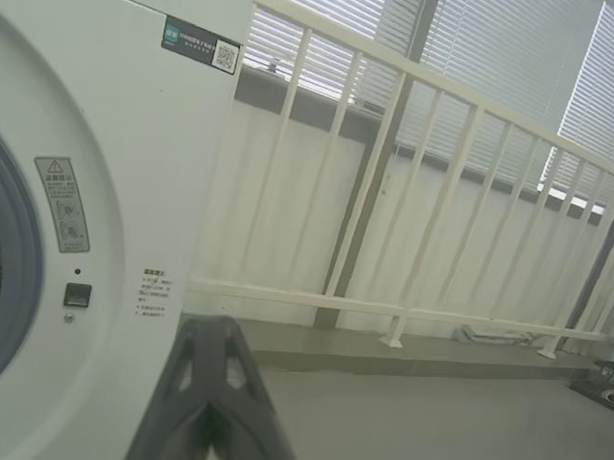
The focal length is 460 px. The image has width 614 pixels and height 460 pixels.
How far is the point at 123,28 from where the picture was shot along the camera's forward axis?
1.135 ft

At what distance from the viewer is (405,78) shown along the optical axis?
168.6 centimetres

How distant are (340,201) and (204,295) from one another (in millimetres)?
596

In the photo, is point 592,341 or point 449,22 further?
point 592,341

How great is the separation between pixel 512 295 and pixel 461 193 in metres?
0.687

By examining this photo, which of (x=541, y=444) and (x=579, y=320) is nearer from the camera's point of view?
(x=541, y=444)

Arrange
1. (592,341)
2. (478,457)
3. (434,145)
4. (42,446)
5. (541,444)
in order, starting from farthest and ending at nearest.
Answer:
(592,341)
(434,145)
(541,444)
(478,457)
(42,446)

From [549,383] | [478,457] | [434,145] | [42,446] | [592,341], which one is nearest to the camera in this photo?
[42,446]

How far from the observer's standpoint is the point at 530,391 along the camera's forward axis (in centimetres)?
212.3

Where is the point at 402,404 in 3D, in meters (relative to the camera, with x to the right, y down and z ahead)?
(0.319, 0.589, 1.552)

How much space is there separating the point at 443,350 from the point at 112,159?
6.376ft

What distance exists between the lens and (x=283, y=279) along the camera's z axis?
165.6 centimetres

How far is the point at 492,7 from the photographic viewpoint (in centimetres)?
193.0

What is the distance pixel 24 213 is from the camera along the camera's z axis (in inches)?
13.50

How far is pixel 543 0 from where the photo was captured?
2054 millimetres

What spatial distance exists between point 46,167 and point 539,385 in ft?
7.991

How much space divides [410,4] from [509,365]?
1.570m

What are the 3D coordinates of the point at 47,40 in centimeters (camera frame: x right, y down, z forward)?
(-18.6, -13.9, 31.7)

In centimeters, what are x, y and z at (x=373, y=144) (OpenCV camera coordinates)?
(22.7, -29.5, 171.7)

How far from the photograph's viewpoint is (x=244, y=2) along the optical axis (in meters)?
0.395

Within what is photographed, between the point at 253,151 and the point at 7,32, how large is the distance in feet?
3.886

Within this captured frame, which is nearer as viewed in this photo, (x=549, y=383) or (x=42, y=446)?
(x=42, y=446)

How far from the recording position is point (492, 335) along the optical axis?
2.355 m
